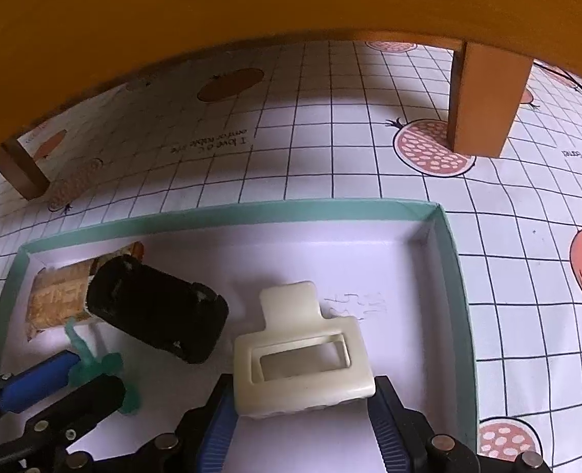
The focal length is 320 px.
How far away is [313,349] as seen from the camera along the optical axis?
117 mm

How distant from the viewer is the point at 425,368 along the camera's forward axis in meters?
0.12

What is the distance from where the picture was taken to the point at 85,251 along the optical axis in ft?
0.60

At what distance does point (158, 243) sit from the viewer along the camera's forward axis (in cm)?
17.4

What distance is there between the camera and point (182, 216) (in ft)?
0.54

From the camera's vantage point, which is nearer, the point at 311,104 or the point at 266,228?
the point at 266,228

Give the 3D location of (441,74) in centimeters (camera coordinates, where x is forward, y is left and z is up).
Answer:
(28.3, -15.9, 18.4)

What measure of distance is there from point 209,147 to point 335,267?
0.14m

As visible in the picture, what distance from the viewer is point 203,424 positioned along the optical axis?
7.8cm

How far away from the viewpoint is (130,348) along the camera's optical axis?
145mm

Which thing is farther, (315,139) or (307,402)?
(315,139)

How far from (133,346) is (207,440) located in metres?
0.10

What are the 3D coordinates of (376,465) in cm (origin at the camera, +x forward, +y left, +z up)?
(10.2, -3.6, -9.3)

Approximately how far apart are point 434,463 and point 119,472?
8.4 centimetres

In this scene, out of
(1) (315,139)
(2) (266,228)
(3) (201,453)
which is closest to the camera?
(3) (201,453)

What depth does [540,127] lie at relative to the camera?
22.7cm

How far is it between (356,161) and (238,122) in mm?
107
